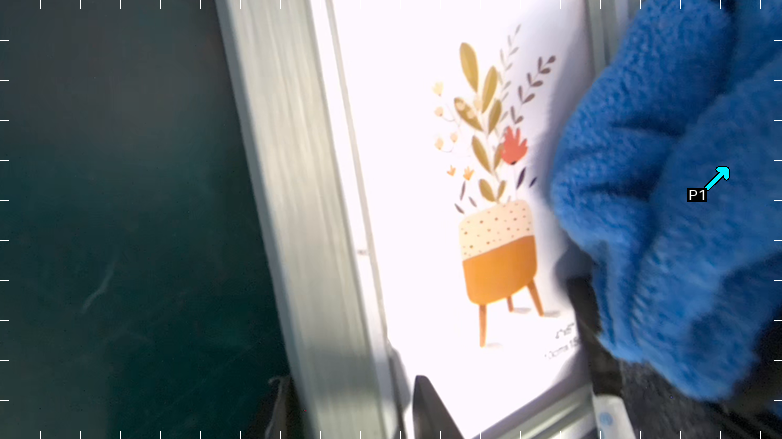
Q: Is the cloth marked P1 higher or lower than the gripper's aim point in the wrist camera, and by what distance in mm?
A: 49 millimetres up.
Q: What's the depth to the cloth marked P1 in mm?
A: 85 millimetres.
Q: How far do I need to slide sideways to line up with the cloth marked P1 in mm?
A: 90 millimetres right.
